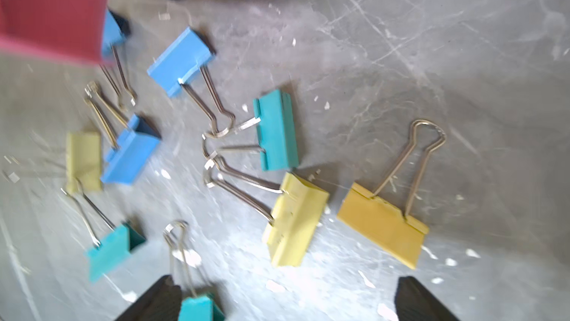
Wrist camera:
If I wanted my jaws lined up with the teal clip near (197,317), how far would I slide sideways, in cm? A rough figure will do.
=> To line the gripper up with the teal clip near (197,317), it needs to move 6cm left.
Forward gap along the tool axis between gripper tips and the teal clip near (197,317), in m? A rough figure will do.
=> Along where the gripper points, the separation between its tips and the teal clip near (197,317) is 0.05m.
